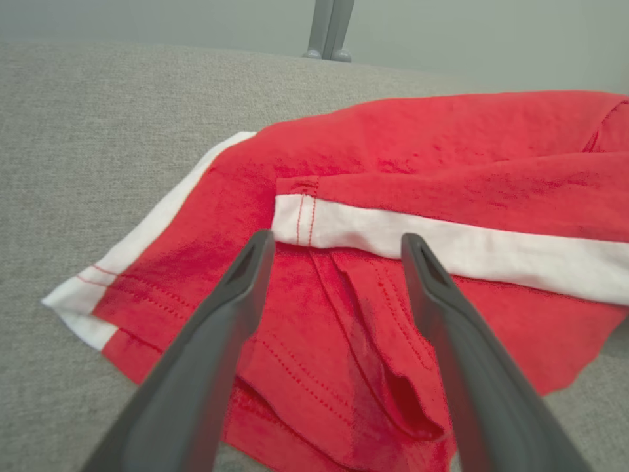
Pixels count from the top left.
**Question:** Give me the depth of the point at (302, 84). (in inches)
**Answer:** 8 in.

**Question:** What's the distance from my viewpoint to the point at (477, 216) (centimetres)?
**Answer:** 13 cm.

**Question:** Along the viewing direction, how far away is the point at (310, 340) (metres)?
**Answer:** 0.11 m.

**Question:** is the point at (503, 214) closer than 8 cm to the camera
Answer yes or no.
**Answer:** No.

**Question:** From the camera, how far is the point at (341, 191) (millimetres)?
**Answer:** 131 mm.

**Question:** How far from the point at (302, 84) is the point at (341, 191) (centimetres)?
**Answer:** 11 cm.

